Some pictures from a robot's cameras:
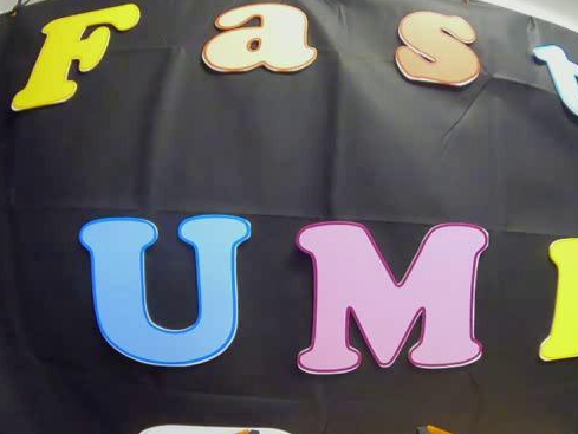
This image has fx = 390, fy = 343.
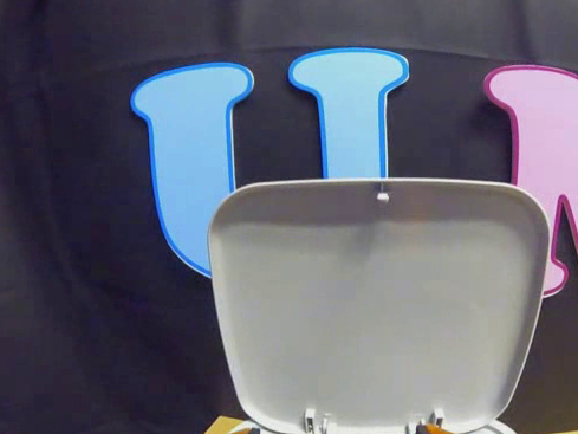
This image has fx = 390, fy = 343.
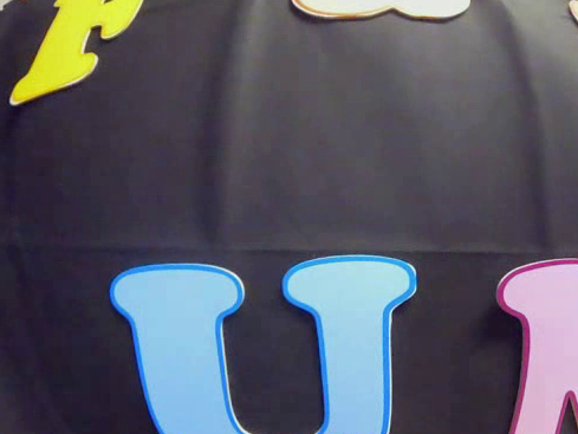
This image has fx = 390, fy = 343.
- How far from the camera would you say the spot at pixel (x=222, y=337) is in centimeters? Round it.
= 38
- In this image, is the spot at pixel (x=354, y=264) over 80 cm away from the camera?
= No.
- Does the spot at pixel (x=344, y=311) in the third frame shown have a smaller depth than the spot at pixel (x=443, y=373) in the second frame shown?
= No.
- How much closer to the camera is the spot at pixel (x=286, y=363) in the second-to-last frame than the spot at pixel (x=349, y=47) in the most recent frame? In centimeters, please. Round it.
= 19
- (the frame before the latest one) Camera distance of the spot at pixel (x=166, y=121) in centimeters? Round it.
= 45
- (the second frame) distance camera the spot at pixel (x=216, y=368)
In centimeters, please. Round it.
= 52
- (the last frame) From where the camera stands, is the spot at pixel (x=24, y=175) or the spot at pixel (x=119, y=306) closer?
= spot at pixel (x=119, y=306)
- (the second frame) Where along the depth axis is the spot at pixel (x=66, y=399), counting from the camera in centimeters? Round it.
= 57
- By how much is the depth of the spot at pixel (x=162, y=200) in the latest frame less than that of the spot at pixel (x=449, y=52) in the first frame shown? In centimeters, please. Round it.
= 31
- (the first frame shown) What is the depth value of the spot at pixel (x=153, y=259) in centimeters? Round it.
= 67
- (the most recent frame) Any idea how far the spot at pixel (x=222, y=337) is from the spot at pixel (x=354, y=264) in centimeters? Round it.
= 16
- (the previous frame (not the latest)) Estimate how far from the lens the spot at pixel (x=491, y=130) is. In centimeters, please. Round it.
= 36
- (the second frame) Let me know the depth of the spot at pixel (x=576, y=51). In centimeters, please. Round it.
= 31
